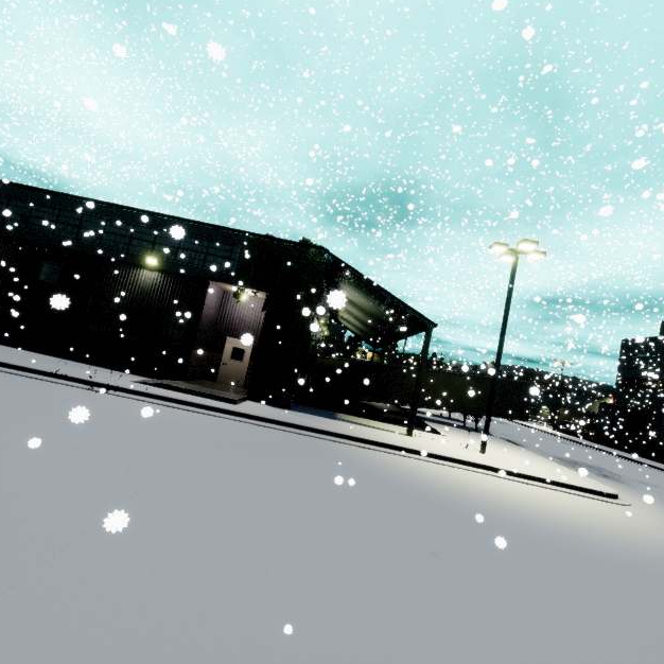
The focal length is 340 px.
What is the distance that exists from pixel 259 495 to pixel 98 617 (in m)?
3.51

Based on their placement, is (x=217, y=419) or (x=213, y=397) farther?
(x=213, y=397)

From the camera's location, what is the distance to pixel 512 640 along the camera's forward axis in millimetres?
4091

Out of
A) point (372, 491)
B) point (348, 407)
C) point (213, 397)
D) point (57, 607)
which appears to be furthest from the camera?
point (348, 407)

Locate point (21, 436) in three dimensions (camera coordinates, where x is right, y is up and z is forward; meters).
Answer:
(-6.28, -2.12, 6.90)

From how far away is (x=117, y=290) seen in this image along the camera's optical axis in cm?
1656

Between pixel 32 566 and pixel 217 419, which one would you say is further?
pixel 217 419

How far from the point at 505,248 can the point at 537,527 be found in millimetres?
12307

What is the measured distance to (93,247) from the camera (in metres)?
16.8

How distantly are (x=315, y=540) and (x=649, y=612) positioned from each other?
5441 mm

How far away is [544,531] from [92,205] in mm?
11745

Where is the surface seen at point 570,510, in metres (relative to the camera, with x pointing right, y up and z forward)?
(7.21, -5.41, 10.27)

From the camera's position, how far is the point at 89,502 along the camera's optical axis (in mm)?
5064

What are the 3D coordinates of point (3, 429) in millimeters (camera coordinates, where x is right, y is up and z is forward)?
(-6817, -2015, 7081)

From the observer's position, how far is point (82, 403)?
1026 centimetres

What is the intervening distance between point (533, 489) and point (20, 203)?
26.3m

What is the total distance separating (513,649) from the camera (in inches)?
155

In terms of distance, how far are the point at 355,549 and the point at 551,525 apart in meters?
6.19

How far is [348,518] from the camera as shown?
252 inches

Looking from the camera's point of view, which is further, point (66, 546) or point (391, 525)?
point (391, 525)

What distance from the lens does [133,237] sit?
668 inches

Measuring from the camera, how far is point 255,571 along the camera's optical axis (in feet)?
14.2

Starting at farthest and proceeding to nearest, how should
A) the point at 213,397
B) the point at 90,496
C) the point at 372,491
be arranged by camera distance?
the point at 213,397, the point at 372,491, the point at 90,496
